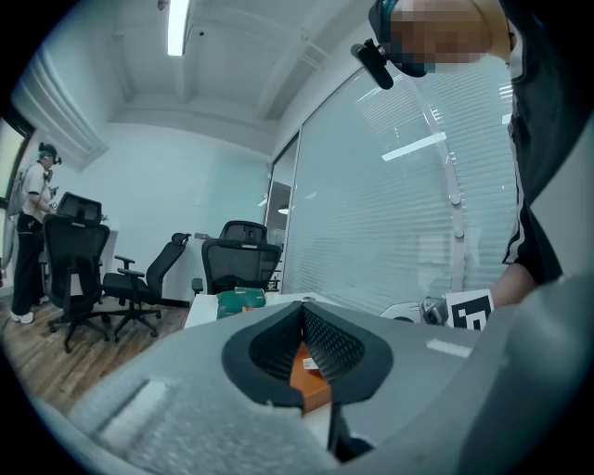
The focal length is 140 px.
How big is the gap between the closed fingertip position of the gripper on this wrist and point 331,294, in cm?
65.8

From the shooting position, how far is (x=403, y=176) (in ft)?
1.478

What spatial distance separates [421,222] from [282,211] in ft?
6.236

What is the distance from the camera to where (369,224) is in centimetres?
56.9

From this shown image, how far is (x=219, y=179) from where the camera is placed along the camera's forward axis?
181.3 cm

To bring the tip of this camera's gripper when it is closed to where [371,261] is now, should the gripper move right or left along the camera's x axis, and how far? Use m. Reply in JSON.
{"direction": "right", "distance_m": 0.298}

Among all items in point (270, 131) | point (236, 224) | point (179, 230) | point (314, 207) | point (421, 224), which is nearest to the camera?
point (421, 224)

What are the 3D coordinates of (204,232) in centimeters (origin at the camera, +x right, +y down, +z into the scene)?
(-126.3, -3.4, 169.9)

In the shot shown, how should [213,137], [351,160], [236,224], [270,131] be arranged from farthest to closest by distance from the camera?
[270,131] > [213,137] > [236,224] > [351,160]

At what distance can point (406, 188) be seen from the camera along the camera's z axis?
0.437 meters

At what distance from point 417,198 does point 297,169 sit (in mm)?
1092

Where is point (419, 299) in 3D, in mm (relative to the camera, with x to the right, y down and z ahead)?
(391, 208, 344)

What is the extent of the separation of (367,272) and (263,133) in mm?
2799

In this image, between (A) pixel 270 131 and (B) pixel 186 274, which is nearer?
(B) pixel 186 274

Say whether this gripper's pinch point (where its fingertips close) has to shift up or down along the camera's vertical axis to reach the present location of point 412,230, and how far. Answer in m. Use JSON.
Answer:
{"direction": "up", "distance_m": 0.069}

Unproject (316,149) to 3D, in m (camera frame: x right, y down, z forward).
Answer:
(0.151, -0.702, 1.043)

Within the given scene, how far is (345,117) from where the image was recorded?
30.38 inches

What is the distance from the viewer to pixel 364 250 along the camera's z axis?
1.888ft

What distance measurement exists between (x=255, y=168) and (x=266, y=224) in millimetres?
931

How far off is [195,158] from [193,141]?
32.3cm

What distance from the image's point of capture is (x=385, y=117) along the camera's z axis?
0.514 metres

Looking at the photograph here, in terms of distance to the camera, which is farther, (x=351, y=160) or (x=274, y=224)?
(x=274, y=224)

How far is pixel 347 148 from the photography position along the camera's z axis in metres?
0.737

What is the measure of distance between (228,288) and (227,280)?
0.200 ft

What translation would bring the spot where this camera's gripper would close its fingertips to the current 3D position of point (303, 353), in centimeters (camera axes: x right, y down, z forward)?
(0.4, 20.4, 14.1)

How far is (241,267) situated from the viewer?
2.883 feet

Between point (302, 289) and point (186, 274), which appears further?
point (186, 274)
